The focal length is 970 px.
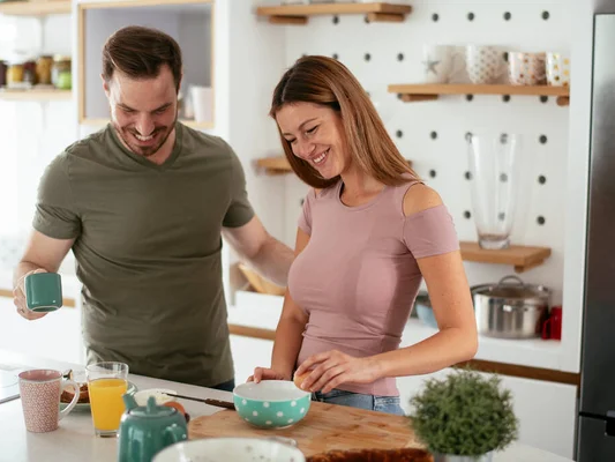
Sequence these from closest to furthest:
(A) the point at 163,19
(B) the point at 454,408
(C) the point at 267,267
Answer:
(B) the point at 454,408 → (C) the point at 267,267 → (A) the point at 163,19

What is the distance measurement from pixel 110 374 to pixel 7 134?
3.17 m

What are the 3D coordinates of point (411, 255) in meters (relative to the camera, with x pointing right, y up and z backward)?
(0.21, -0.05, -1.97)

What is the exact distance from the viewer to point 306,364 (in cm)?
175

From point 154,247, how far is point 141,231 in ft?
0.17

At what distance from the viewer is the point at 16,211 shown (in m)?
4.74

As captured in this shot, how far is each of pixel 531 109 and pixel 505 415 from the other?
215 centimetres

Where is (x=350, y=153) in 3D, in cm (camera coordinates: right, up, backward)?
(9, 16, -201)

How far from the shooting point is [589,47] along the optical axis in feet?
9.21

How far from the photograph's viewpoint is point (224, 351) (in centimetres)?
259

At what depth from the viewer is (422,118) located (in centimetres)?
357

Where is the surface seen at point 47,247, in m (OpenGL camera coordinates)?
(-0.64, -0.04, -2.42)

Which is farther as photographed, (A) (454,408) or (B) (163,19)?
(B) (163,19)

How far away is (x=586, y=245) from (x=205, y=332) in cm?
115

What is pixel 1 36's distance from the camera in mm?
4730

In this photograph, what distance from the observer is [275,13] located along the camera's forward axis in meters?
3.58

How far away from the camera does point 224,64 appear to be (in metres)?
3.54

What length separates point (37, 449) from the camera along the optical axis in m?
1.77

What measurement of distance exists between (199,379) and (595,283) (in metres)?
1.19

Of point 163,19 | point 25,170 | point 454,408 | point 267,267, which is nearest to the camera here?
point 454,408

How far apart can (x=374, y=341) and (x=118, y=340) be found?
0.77m

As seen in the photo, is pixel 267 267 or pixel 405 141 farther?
pixel 405 141

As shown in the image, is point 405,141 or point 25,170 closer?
point 405,141
